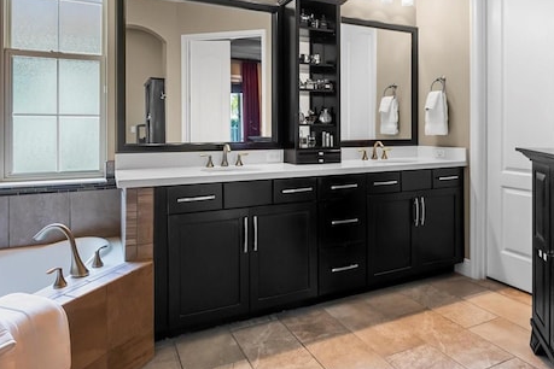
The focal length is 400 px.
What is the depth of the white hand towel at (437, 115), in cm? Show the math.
Edge pixels: (436, 90), (436, 135)
Actual size ~ 36.9 cm
Size in the image = 135 - 90 = 45 px
Distance from the camera = focal length * actual size / size in the image = 400 * 36.9 / 45 = 328.0 cm
